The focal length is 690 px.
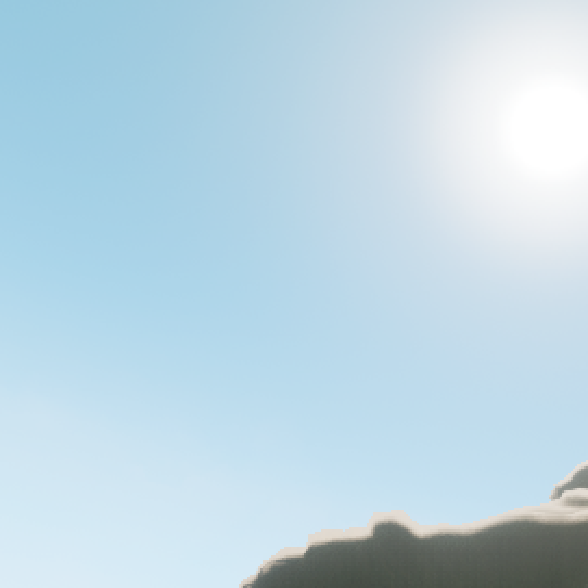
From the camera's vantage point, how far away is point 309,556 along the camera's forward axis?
3890cm

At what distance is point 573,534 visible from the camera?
3007 cm

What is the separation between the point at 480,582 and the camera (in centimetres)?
3193

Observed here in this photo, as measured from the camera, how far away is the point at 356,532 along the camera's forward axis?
1459 inches

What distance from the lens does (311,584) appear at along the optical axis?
3698 cm
